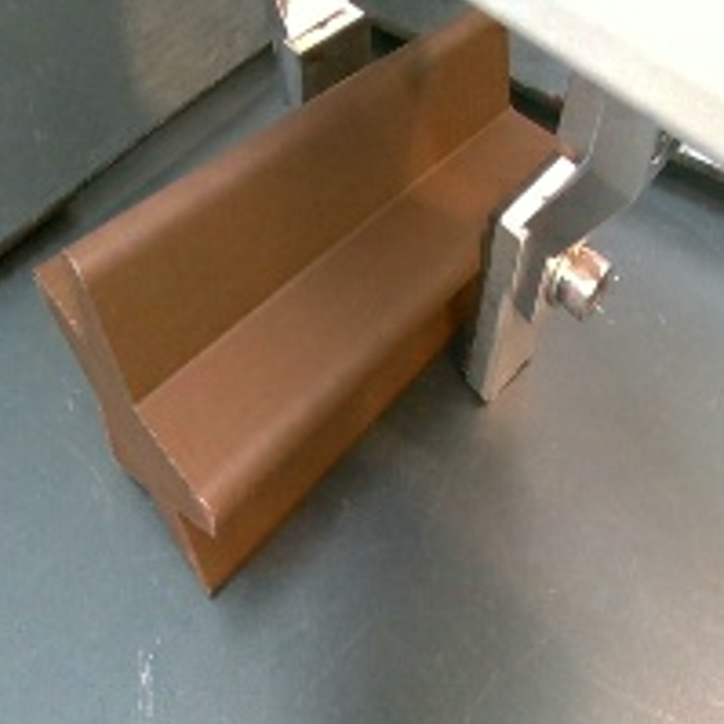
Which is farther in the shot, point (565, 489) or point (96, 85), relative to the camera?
point (96, 85)

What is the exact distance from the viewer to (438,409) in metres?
0.132

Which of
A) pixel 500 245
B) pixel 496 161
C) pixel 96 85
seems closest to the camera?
pixel 500 245

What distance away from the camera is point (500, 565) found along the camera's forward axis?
0.368 ft

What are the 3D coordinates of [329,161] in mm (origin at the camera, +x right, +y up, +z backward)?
(-7, 30, -116)

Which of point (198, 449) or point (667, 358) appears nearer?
point (198, 449)

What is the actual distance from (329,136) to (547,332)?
0.227 ft

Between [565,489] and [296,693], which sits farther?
[565,489]

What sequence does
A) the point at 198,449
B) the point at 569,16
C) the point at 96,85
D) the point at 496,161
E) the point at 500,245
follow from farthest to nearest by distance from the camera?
the point at 96,85 → the point at 496,161 → the point at 500,245 → the point at 198,449 → the point at 569,16

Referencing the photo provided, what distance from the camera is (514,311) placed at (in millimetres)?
124

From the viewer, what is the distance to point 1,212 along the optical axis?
0.474ft

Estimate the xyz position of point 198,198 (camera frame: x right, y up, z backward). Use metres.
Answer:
(-0.028, 0.021, -0.099)

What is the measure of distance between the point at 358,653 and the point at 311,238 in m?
0.061

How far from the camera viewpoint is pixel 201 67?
0.604 feet

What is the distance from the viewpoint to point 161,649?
10.1 centimetres

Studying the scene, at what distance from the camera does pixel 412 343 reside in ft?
0.444

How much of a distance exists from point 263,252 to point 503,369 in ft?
0.186

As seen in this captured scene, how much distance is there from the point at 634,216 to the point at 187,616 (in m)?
0.153

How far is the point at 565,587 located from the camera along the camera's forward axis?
110 millimetres

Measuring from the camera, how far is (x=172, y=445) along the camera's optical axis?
9.4cm

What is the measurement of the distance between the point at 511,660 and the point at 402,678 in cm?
2.0

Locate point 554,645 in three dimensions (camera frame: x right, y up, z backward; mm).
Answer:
(36, -40, -104)

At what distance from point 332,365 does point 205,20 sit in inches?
4.93
